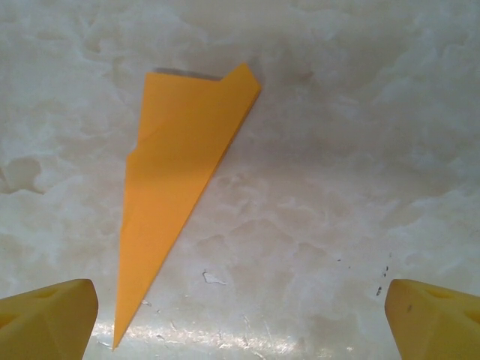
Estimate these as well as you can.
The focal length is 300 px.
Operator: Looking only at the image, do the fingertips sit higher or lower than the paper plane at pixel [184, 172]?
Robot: lower
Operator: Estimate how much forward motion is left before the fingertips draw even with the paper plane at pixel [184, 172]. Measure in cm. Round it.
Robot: 11 cm
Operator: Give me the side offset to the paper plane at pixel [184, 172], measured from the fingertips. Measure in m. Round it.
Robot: 0.04 m to the left
